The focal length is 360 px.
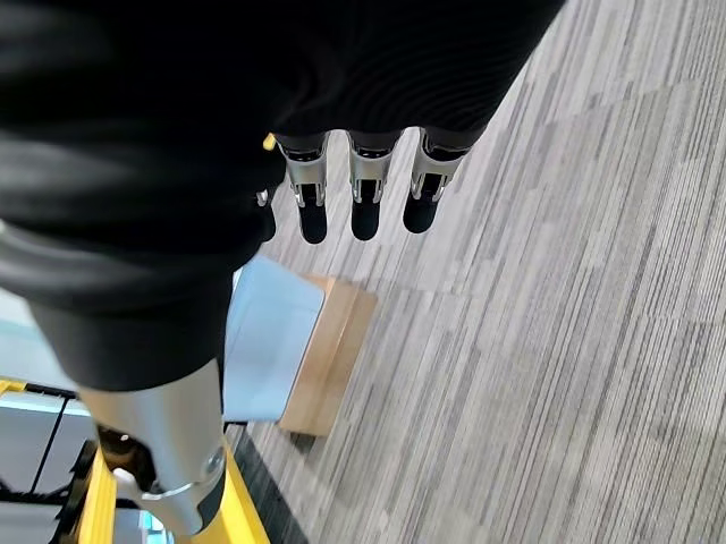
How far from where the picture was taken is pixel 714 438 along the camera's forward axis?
1.392ft

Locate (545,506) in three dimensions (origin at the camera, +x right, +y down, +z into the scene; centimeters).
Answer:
(29.9, 32.6, 53.9)

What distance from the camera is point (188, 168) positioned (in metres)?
0.05

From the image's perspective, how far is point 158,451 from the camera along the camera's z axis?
0.08m

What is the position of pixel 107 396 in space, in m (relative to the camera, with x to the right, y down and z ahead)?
(-0.044, 0.020, 0.066)

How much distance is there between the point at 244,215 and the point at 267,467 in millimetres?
1243

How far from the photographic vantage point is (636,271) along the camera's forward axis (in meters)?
0.55

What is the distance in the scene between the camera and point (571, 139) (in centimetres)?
69.8

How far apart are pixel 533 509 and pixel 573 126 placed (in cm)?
69.2

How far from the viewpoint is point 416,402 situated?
30.86 inches

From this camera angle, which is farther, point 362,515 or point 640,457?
point 362,515

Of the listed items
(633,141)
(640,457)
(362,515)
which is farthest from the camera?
(362,515)

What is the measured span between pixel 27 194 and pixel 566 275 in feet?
2.34

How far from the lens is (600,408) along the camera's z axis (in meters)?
0.53

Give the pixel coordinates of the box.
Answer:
[268, 340]

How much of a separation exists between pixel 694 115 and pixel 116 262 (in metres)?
0.80

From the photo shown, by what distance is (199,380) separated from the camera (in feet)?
0.24
